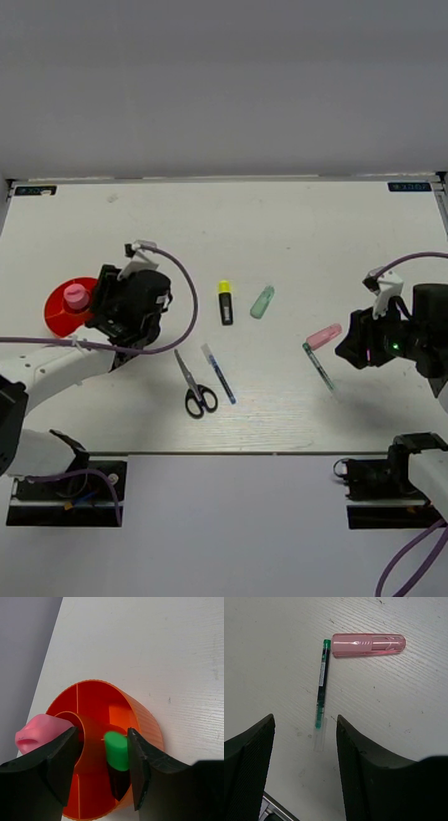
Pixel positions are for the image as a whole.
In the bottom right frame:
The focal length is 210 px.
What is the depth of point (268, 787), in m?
0.297
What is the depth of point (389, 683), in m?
0.248
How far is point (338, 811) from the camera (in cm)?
27.0
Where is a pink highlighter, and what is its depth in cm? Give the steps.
Position in the image: (367, 644)
Edges: (331, 645), (405, 645)
Size in the image = 405 - 331 = 74 px
Real size ≈ 8.5 cm
Depth = focal length · real size / size in the image = 210 · 8.5 / 74 = 24.1 cm
